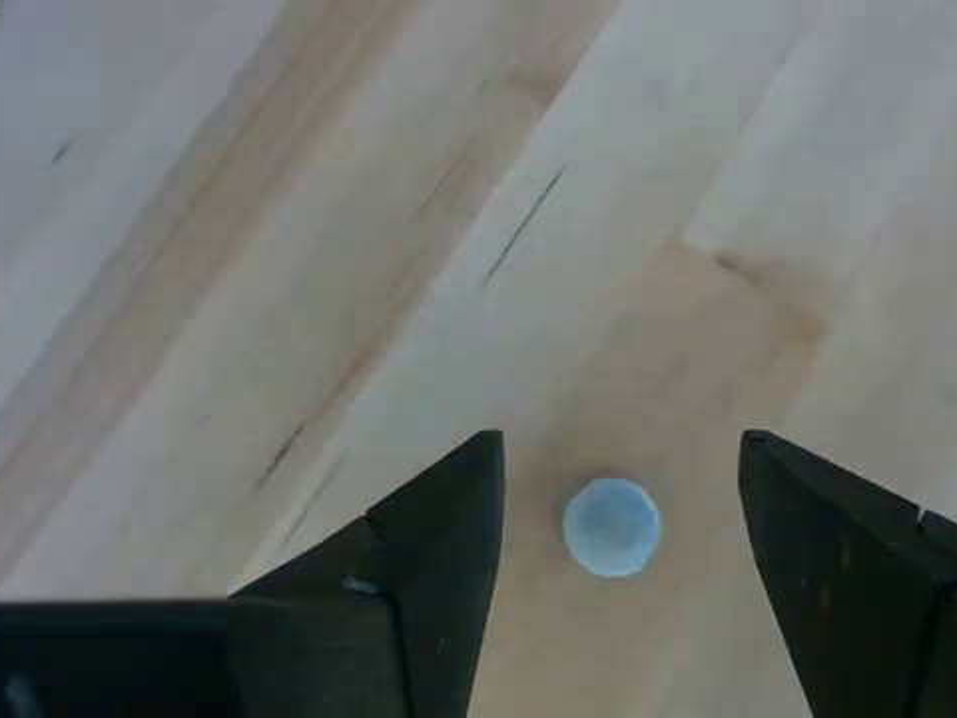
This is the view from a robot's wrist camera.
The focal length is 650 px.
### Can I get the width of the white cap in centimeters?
The white cap: about 2.1 cm.

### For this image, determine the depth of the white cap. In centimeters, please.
The camera is 14.0 cm from the white cap.

